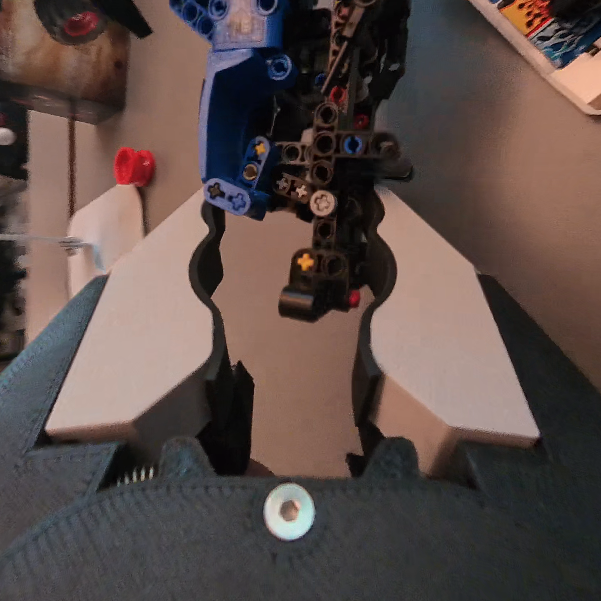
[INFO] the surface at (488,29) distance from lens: 0.14 metres
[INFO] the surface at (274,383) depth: 0.24 metres
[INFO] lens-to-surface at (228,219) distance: 0.26 metres
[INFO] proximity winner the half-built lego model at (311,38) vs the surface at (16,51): the half-built lego model at (311,38)
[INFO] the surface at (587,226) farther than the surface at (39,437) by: 0.07 metres
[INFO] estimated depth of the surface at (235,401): 0.11 metres
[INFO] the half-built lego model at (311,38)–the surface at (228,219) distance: 0.16 metres
